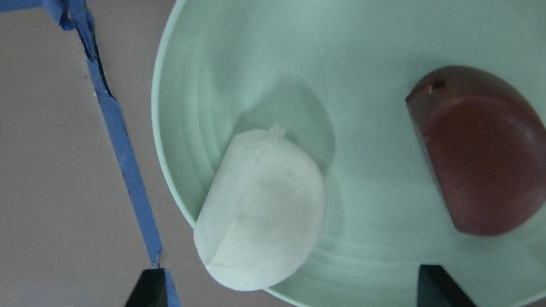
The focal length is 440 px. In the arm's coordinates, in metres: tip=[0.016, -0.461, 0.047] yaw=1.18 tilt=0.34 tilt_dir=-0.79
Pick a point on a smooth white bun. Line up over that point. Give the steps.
Smooth white bun: pixel (262, 213)
Going straight down, the gripper lands at: (291, 257)
Error right in the image: about -0.011 m
Error up in the image: about 0.019 m
Image right, in the arm's axes = (cos(yaw), sin(yaw)) = (cos(1.18), sin(1.18)) = (0.381, 0.925)
Image up, in the arm's axes = (-sin(yaw), cos(yaw)) = (-0.925, 0.381)
Move = error right * image right + error up * image up = -0.011 * (0.381, 0.925) + 0.019 * (-0.925, 0.381) = (-0.022, -0.003) m
New position = tip + move = (0.016, -0.461) + (-0.022, -0.003) = (-0.006, -0.464) m
Distance to move = sqrt((-0.022)^2 + (-0.003)^2) = 0.022 m
Lined up already (within 0.02 m)? 0.022 >= 0.02, so no
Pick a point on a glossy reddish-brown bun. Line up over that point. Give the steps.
Glossy reddish-brown bun: pixel (483, 152)
Going straight down, the gripper lands at: (291, 257)
Error right in the image: about 0.064 m
Error up in the image: about 0.047 m
Image right, in the arm's axes = (cos(yaw), sin(yaw)) = (cos(1.18), sin(1.18)) = (0.381, 0.925)
Image up, in the arm's axes = (-sin(yaw), cos(yaw)) = (-0.925, 0.381)
Move = error right * image right + error up * image up = 0.064 * (0.381, 0.925) + 0.047 * (-0.925, 0.381) = (-0.019, 0.077) m
New position = tip + move = (0.016, -0.461) + (-0.019, 0.077) = (-0.003, -0.384) m
Distance to move = sqrt((-0.019)^2 + 0.077^2) = 0.079 m
Lined up already (within 0.02 m)? 0.079 >= 0.02, so no
